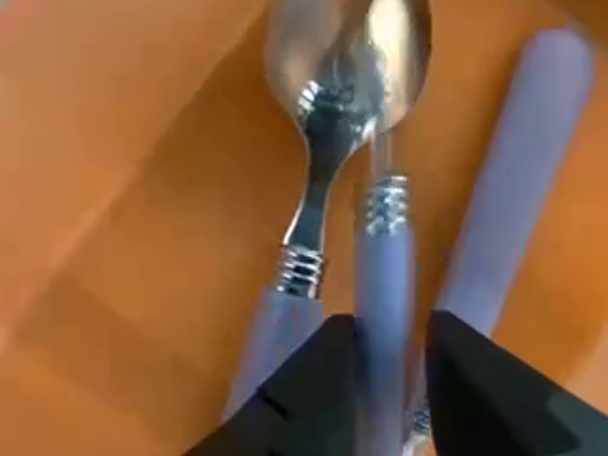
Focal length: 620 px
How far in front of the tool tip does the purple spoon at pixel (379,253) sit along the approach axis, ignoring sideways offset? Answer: around 1.3 cm
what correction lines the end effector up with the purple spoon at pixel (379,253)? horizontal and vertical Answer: 0.2 cm left; 1.1 cm up
